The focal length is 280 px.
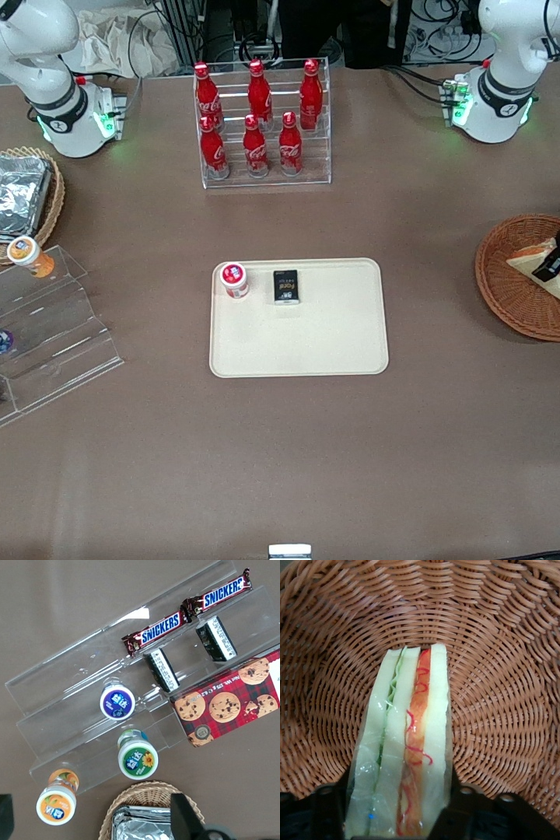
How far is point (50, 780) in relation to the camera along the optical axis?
42.1 cm

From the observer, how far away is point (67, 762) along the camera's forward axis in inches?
20.89

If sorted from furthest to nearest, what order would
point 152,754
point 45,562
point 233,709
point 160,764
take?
point 160,764
point 45,562
point 233,709
point 152,754

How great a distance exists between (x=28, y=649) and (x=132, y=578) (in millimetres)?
249

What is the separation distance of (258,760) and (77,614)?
49.8 centimetres

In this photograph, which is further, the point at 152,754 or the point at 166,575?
the point at 166,575

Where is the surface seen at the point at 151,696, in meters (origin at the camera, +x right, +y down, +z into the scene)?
(0.023, -0.008, 0.568)

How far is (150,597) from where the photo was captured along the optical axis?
0.56 metres

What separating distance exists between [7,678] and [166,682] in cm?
32.8

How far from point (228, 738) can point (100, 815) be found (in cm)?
33.0

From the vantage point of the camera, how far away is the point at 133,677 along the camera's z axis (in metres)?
0.58

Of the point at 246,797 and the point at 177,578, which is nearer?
the point at 177,578

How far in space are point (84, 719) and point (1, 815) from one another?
1.508 feet

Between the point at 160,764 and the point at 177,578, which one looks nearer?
the point at 177,578

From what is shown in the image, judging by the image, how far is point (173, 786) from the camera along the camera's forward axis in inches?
24.22

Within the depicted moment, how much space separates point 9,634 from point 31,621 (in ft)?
0.17

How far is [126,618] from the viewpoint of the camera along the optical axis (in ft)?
1.81

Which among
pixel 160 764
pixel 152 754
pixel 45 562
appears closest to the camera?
pixel 152 754

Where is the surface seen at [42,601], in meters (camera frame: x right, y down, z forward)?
(-0.192, -0.196, 0.534)

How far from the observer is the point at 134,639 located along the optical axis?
0.46m

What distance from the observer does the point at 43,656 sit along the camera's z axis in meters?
0.55

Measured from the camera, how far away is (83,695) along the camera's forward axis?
0.56 meters

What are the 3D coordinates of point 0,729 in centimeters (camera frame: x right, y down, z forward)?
(-29.6, 6.3, 56.2)
